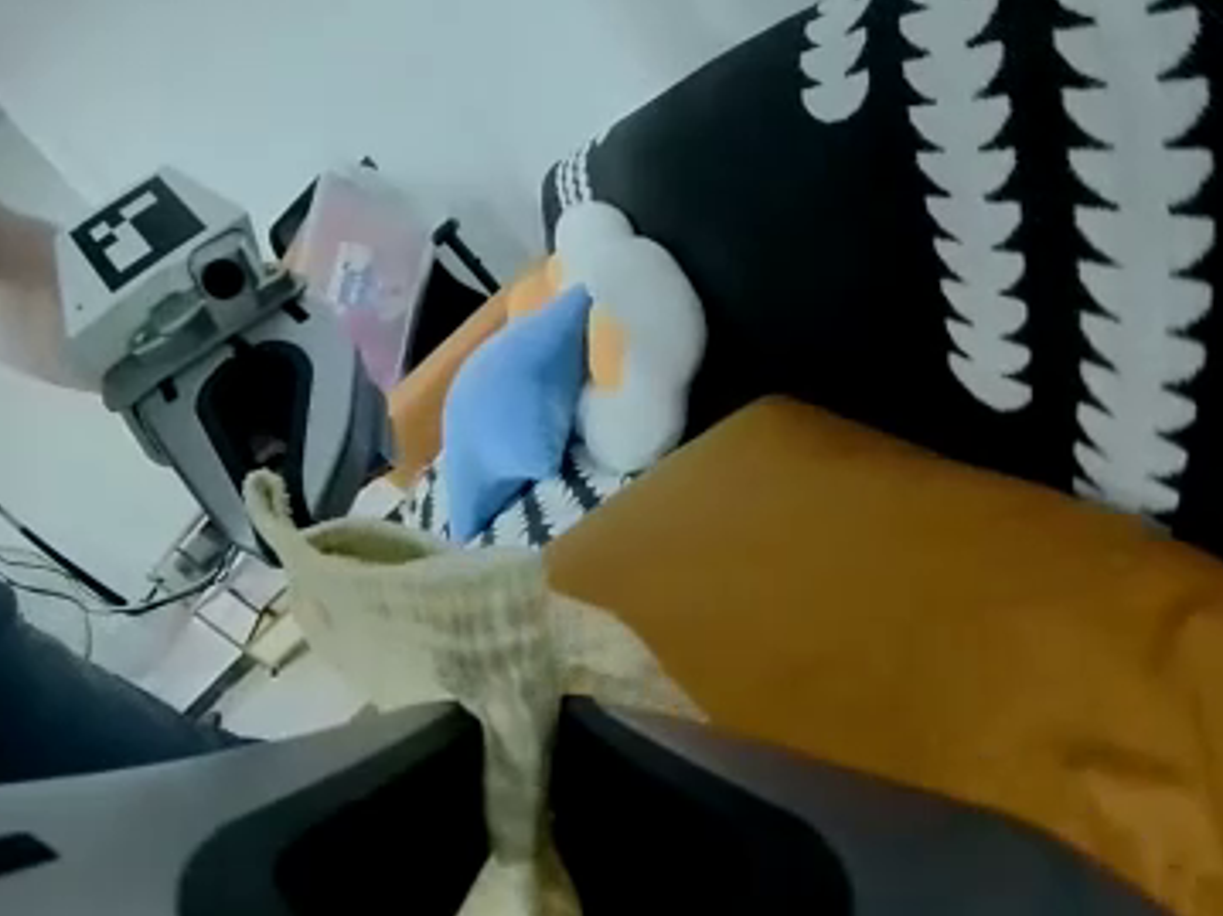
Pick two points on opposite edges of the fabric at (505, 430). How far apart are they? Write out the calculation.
Real span: about 26.6 cm
Edge pixels: (488, 520), (529, 313)
Span in the image = sqrt((529 - 488)^2 + (520 - 313)^2) = 211 px
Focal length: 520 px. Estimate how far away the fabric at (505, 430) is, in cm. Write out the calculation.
Distance = focal length * real span / span in the image = 520 * 26.6 / 211 = 65.6 cm
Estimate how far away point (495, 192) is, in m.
1.542
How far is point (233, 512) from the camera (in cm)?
16.0
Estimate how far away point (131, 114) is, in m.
1.412
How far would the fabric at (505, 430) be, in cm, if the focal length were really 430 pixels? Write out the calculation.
Distance = focal length * real span / span in the image = 430 * 26.6 / 211 = 54.2 cm
